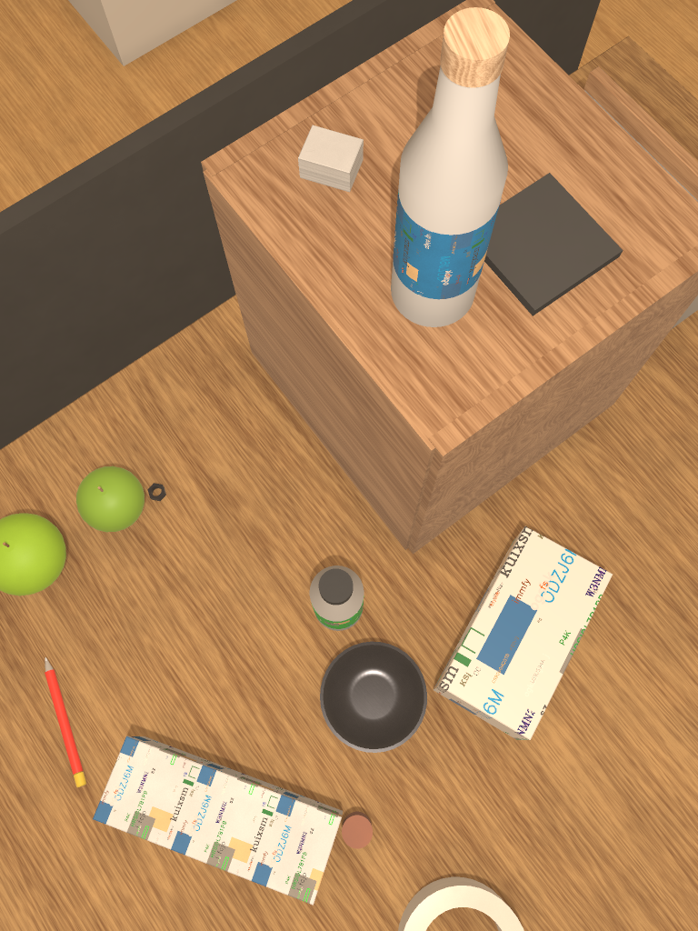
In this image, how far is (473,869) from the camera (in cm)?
77.8

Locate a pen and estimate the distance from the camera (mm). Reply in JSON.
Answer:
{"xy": [64, 725], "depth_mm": 811}

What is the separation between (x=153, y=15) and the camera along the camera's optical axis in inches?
71.37

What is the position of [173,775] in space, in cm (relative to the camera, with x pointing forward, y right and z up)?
(74.0, -15.3, -26.9)

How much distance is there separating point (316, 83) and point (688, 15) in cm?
145.1

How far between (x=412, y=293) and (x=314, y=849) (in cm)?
47.1

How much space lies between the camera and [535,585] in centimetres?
79.1

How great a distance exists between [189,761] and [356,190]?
19.55 inches

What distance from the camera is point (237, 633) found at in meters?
0.84

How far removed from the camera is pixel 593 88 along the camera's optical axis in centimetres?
88.0

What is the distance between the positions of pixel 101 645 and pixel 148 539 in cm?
11.4

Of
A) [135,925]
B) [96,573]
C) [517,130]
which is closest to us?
[517,130]

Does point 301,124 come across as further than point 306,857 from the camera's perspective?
No

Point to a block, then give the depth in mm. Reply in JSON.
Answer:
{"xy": [331, 158], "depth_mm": 613}

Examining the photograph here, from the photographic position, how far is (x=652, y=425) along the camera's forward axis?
909 mm

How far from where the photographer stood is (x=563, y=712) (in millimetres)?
820

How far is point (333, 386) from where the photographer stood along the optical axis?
702mm

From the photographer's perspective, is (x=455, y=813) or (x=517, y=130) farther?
(x=455, y=813)

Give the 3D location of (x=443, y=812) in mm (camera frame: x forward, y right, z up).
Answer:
(793, 88, -323)
